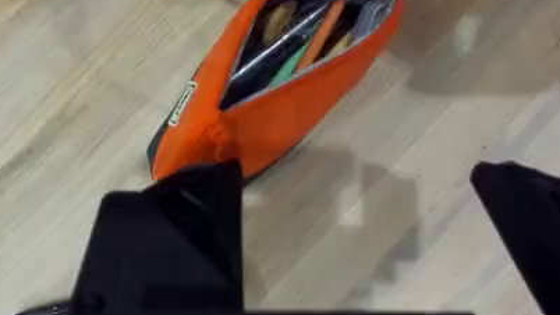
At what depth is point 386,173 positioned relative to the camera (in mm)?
428

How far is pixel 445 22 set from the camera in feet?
1.44

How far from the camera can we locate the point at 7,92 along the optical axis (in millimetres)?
412

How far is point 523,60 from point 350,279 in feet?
0.77

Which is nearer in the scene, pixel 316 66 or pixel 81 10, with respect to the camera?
pixel 316 66

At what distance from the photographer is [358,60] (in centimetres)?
35.0

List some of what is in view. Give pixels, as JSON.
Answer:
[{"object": "open orange pouch", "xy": [280, 67]}]

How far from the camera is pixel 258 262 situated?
0.42m

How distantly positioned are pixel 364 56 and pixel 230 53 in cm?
9.3

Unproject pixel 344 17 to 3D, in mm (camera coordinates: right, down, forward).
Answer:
(52, -113, 410)

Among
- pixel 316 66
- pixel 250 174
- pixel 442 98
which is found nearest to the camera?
pixel 316 66

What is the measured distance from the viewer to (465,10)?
44.2 centimetres

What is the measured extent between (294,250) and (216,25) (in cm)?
19.9

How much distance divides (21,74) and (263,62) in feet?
0.68

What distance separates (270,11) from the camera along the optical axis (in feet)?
1.29

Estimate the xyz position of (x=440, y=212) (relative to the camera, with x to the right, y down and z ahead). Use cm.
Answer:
(13.1, 4.5, 42.9)

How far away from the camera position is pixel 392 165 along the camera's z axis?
0.43 meters
